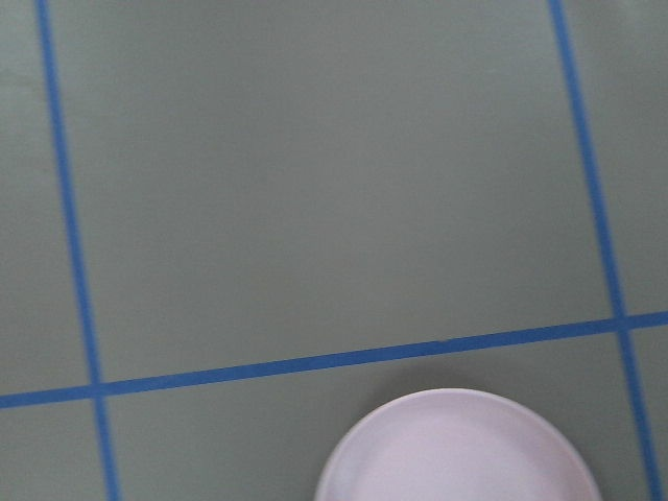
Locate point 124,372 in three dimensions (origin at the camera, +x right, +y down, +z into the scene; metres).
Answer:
(-0.168, 0.096, 0.390)

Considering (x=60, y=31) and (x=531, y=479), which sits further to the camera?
(x=60, y=31)

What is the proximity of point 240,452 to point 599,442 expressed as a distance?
281 mm

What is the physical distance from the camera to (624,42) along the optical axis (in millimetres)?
385

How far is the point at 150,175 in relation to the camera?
39.4 cm

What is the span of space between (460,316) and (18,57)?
42.1 centimetres

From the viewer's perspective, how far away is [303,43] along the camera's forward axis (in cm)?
39.3

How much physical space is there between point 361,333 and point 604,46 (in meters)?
0.30

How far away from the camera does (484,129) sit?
1.269ft

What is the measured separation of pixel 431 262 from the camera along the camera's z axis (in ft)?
1.26

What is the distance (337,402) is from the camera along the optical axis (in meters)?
0.39

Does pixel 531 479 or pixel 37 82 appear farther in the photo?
pixel 37 82

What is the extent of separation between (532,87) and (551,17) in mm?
59

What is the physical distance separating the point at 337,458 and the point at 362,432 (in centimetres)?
2.7

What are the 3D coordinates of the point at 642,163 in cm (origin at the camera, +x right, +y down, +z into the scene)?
(24.4, -7.1, 38.2)

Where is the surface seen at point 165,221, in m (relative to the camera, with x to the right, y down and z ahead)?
(-0.136, -0.025, 0.392)

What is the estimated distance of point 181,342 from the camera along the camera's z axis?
38.9 centimetres

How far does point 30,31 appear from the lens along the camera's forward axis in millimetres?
401

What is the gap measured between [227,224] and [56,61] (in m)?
0.20

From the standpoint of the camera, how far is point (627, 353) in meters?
0.38
